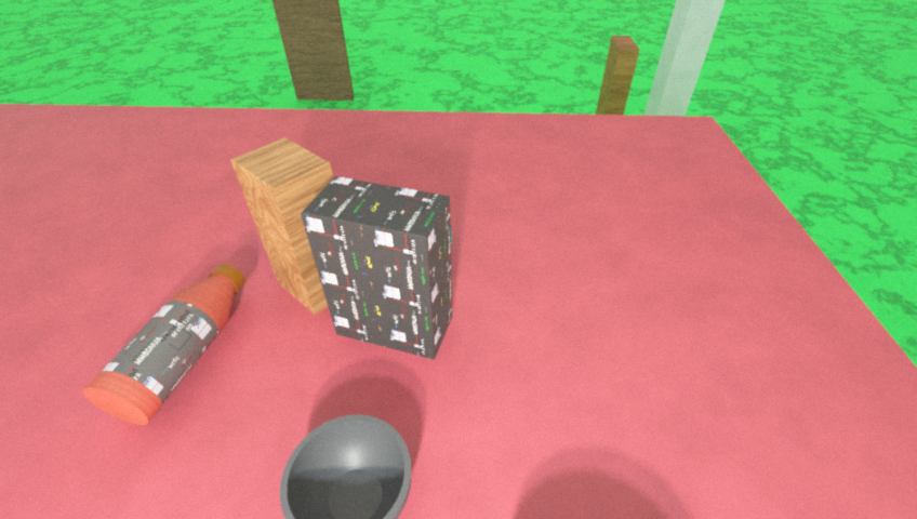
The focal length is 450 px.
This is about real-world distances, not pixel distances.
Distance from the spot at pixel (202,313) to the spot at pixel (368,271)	16 cm
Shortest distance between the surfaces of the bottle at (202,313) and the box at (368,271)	10 cm
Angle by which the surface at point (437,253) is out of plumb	0 deg
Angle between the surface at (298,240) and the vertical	0 deg
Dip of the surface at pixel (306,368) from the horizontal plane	0 deg
